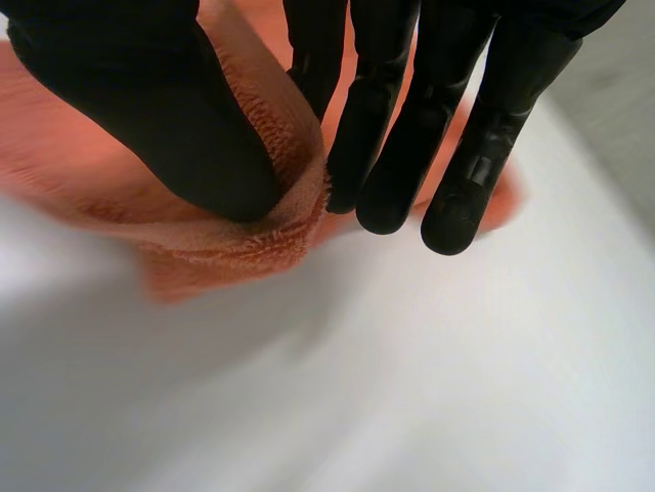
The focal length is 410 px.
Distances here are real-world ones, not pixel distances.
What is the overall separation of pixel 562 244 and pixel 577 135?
0.226m

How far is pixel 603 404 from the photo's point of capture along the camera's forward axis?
1.255 feet

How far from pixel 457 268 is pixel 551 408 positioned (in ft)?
0.473

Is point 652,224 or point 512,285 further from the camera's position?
point 652,224

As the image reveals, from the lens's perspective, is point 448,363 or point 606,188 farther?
point 606,188

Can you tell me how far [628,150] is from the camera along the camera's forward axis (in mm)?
565

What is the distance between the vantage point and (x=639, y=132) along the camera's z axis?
0.551 m

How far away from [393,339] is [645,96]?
51.6cm

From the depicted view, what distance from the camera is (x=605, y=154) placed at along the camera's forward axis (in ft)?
1.921

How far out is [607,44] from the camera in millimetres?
543

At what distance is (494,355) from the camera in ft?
1.132

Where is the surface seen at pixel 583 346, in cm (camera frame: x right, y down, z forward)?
(26.4, 10.6, 40.5)

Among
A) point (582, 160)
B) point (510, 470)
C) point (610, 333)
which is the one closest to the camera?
point (510, 470)

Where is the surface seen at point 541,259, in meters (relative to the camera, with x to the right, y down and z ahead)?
(0.240, 0.019, 0.442)

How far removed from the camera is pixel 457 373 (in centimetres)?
32.0

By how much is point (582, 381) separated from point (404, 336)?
0.677ft

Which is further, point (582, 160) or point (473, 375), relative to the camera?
point (582, 160)

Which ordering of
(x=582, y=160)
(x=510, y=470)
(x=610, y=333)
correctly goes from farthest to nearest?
(x=582, y=160) > (x=610, y=333) > (x=510, y=470)

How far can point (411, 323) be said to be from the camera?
1.058 ft

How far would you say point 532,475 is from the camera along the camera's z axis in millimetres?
309

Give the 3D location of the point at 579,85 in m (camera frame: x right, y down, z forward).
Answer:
(0.372, -0.228, 0.580)

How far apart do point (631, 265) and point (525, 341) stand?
0.946ft

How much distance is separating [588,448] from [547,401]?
0.054 m
